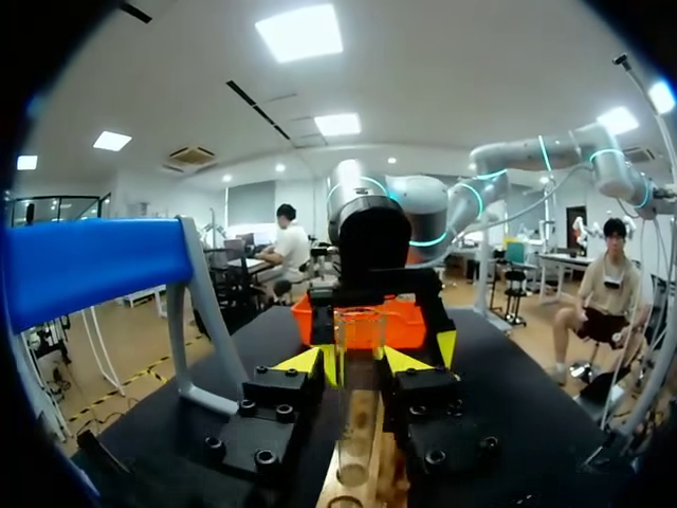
Input: Quick one: depth of pixel (272, 266) (meters)?
Output: 2.41m
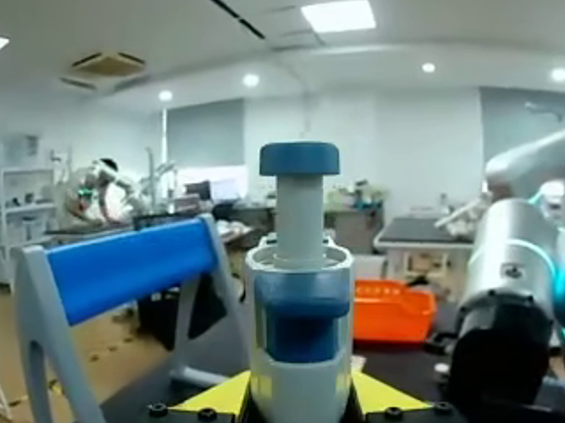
Input: Quick one: depth of pixel (34, 214) (meters)?
Output: 4.03m
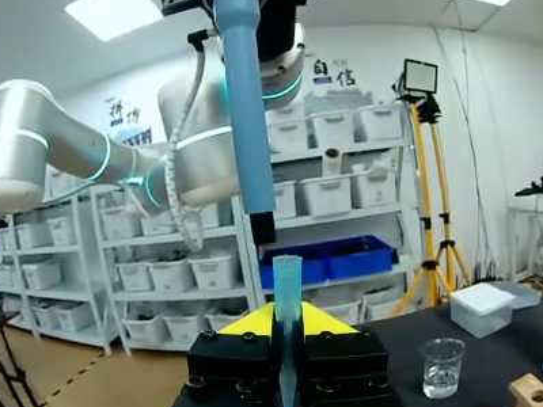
Input: Quick one: depth of the pipette at (243, 88) (meters)?
Output: 0.08m
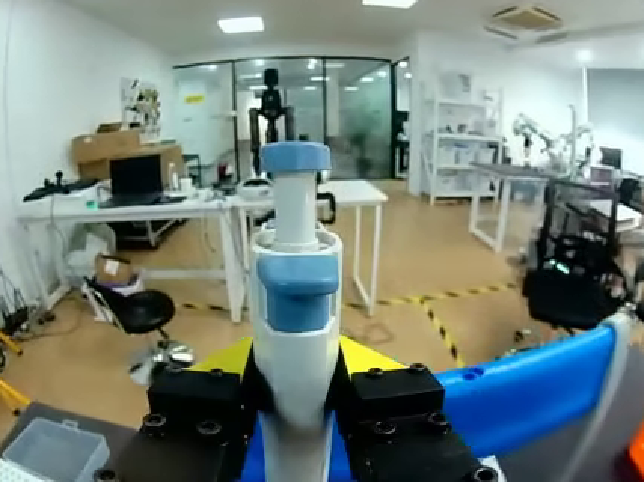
Input: Quick one: depth of the blue-and-white pipette at (296, 297) (meters)?
Output: 0.08m
